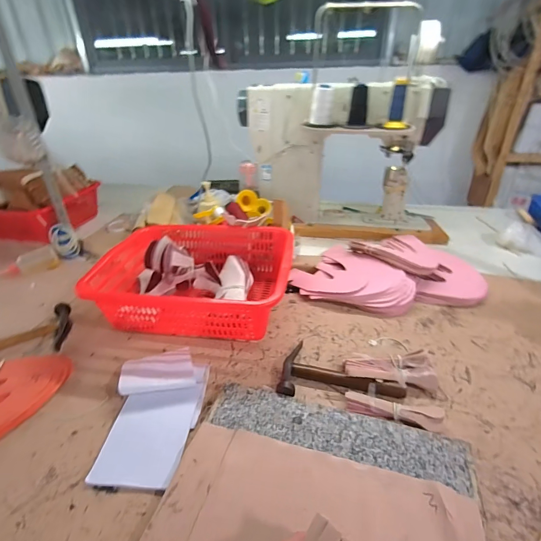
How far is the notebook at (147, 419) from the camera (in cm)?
57.2
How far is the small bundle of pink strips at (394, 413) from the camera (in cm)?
55.2
